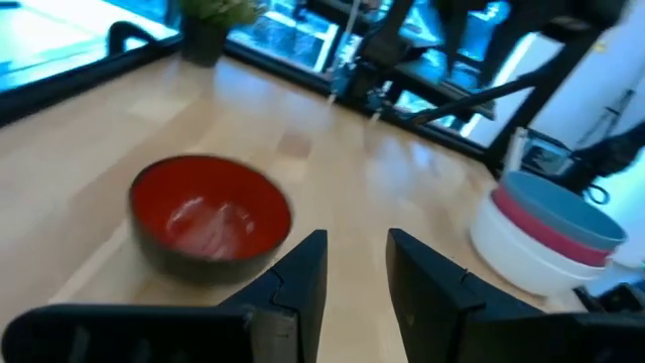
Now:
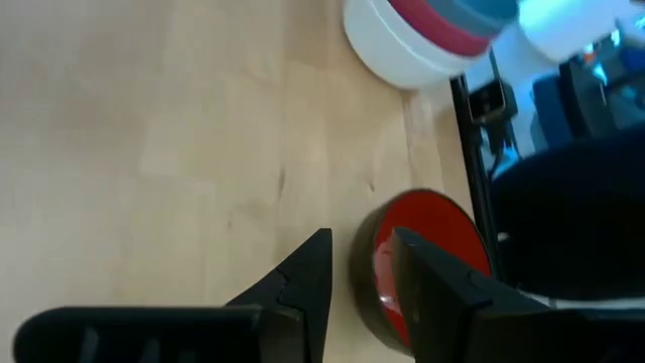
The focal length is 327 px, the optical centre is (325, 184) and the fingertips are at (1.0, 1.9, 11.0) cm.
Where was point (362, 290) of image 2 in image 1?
out of view
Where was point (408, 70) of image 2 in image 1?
[540, 277]
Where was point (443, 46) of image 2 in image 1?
[568, 256]
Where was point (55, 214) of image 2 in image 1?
out of view
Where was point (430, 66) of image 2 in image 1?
[560, 272]
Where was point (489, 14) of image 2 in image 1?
[598, 233]
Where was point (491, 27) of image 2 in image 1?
[605, 243]
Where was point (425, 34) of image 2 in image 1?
[550, 246]
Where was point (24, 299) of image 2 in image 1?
out of view
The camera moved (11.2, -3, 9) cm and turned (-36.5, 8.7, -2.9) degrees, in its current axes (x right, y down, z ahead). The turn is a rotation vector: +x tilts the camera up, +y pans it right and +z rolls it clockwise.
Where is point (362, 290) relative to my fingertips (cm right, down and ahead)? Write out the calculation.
Same point in image 1: out of view, so can't triangulate
Depth by eye ≈ 20.8 cm
Right of the camera = (x - centre x) × depth / focal length = (362 - 325) × 20.8 / 327 = 2.4 cm
Down from the camera = (y - centre y) × depth / focal length = (290 - 184) × 20.8 / 327 = 6.7 cm
From the fingertips = (right, down, depth) - fingertips = (2.4, 6.7, 20.8) - (1.0, 1.9, 11.0) = (1.4, 4.8, 9.8) cm
Would the fingertips close on that exact spot? no
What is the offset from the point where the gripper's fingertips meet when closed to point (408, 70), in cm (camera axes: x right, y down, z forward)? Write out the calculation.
Same point in image 1: (540, 277)
Lens distortion: small
With the camera's turn undone = (540, 277) rotated by (36.5, -8.7, 2.9) degrees = (478, 71)
Disparity in x = 478 - 408 = 70 px
Pixels from centre = 478 - 325 = 153 px
Depth = (focal length × move right - pixels from centre × move ahead) / disparity = (327 × 11.2 - 153 × 9) / 70 = (3662.4 - 1377) / 70 = 2285.4 / 70 = 32.6 cm
Right of the camera = (x - centre x) × depth / focal length = (408 - 325) × 32.6 / 327 = 8.3 cm
Down from the camera = (y - centre y) × depth / focal length = (70 - 184) × 32.6 / 327 = -11.4 cm
From the fingertips = (right, down, depth) - fingertips = (8.3, -11.4, 32.6) - (1.0, 1.9, 11.0) = (7.3, -13.3, 21.6) cm
Would the fingertips close on that exact spot? no
